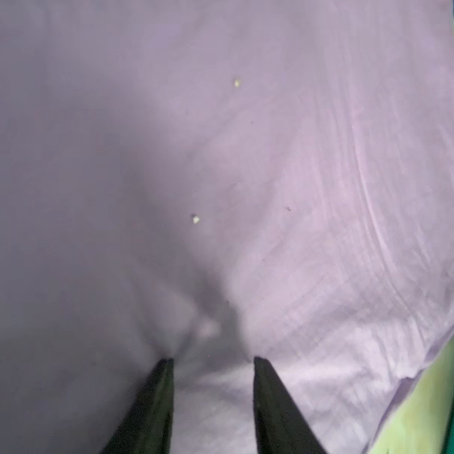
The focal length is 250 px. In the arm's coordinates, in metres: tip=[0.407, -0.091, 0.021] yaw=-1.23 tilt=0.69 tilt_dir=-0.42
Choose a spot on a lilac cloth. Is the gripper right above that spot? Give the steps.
Lilac cloth: at (220, 157)
Going straight down, the gripper lands at: (201, 350)
Gap right in the image ≈ 0.001 m
Gap up in the image ≈ 0.075 m
Image right, in the arm's axes = (cos(yaw), sin(yaw)) = (cos(-1.23), sin(-1.23)) = (0.334, -0.942)
Image up, in the arm's axes = (-sin(yaw), cos(yaw)) = (0.942, 0.334)
Move = gap right × image right + gap up × image up = 0.001 × (0.334, -0.942) + 0.075 × (0.942, 0.334) = (0.071, 0.024) m
Goal = tip + move = (0.407, -0.091) + (0.071, 0.024) = (0.478, -0.067) m
Distance to move = √(0.071² + 0.024²) = 0.075 m
Lined up (within 0.02 m)? 0.075 ≥ 0.02, so no
